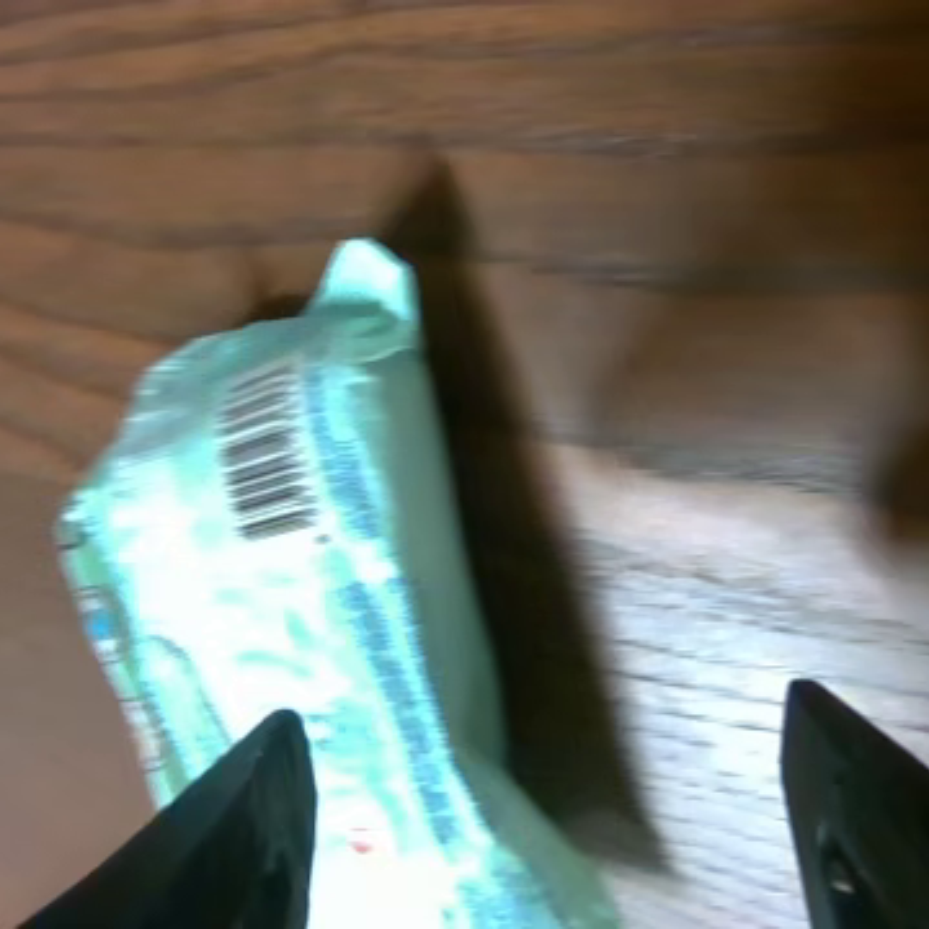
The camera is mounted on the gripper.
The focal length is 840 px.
Query: What left/right and up/down correction puts the small barcode dead ahead of the jaws in centimetres?
Result: 3 cm left, 3 cm up
Query: Should you shift left or right to be lined up with the blue-green packet at pixel (264, 545)?
Result: left
Query: Along the approach vector, what's the offset from the TCP to the small barcode in centimetres?
Result: 3 cm
